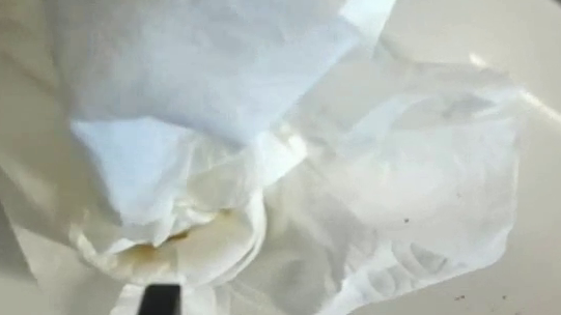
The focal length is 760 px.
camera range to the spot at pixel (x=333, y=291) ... 27.5 centimeters.
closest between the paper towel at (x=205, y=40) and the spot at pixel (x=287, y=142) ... The paper towel at (x=205, y=40).
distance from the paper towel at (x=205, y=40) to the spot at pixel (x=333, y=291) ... 12.9 centimeters.
